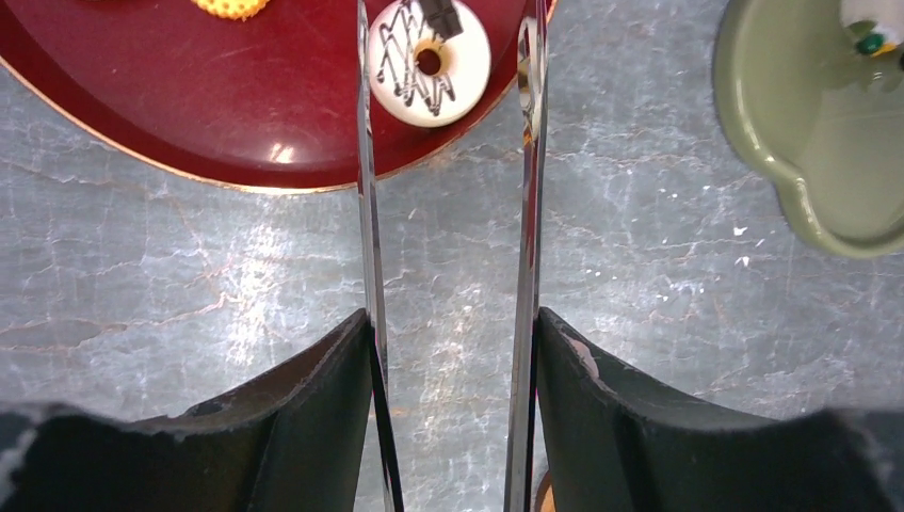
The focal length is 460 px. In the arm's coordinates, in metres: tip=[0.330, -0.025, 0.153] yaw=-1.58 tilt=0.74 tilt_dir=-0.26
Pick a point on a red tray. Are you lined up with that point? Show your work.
Red tray: pixel (218, 96)
Going straight down, the gripper lands at: (404, 249)
Error right in the image ≈ -0.098 m
Error up in the image ≈ 0.088 m
Image right, in the arm's axes = (cos(yaw), sin(yaw)) = (cos(-1.58), sin(-1.58)) = (-0.009, -1.000)
Image up, in the arm's axes = (-sin(yaw), cos(yaw)) = (1.000, -0.009)
Move = error right × image right + error up × image up = -0.098 × (-0.009, -1.000) + 0.088 × (1.000, -0.009) = (0.089, 0.097) m
New position = tip + move = (0.330, -0.025) + (0.089, 0.097) = (0.419, 0.072) m
Distance to move = √(0.089² + 0.097²) = 0.132 m
Lined up (within 0.02 m)? 0.132 ≥ 0.02, so no
